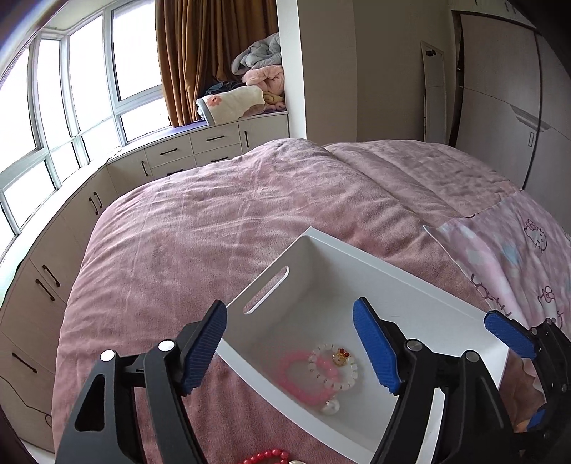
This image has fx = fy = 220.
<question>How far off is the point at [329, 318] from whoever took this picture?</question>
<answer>about 295 millimetres</answer>
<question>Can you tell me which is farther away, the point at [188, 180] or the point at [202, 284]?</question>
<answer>the point at [188, 180]</answer>
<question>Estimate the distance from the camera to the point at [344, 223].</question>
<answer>about 387 millimetres</answer>
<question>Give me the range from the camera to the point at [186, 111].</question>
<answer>about 1489 millimetres</answer>
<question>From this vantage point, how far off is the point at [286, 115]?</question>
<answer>about 1430 millimetres</answer>
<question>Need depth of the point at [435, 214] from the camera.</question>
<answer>about 415 millimetres</answer>
